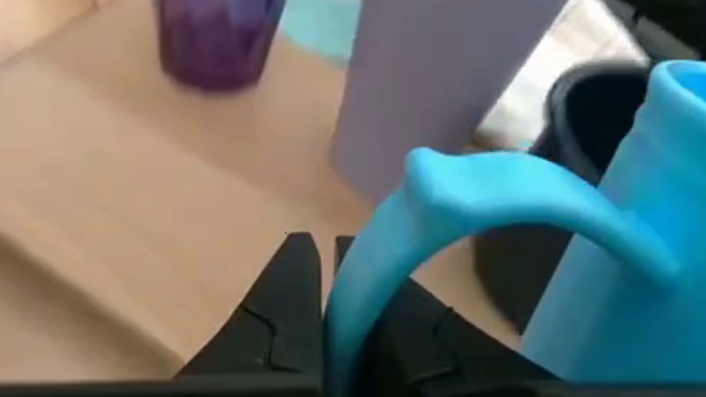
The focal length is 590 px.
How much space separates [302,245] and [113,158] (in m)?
0.199

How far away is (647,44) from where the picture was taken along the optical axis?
2.231 metres

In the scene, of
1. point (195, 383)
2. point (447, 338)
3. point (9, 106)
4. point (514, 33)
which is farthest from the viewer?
point (9, 106)

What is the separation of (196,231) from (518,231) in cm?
13.4

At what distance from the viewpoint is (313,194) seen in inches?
11.28

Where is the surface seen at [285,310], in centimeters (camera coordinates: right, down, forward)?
(-0.9, 1.4, 7.6)

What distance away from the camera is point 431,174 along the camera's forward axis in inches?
3.01

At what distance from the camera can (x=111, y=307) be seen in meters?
0.227

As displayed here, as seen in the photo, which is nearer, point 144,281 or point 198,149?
point 144,281

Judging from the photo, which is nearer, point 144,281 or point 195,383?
point 195,383

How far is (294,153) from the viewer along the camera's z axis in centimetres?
30.0

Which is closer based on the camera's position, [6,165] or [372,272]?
[372,272]

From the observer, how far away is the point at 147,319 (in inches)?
8.95

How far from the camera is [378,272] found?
80 millimetres

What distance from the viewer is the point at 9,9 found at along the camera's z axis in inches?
14.88

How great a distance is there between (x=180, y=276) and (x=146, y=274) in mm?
14

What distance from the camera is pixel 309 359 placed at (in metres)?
0.064

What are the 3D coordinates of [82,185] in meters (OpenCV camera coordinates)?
(-0.122, -0.005, 0.256)

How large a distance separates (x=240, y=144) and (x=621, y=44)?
1.148ft

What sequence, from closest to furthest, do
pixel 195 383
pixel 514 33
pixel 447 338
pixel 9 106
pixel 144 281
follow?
pixel 195 383 → pixel 447 338 → pixel 514 33 → pixel 144 281 → pixel 9 106

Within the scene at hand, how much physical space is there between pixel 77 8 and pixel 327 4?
7.33 inches

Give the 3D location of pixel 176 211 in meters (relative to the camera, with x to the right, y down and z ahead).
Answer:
(-0.079, 0.006, 0.260)
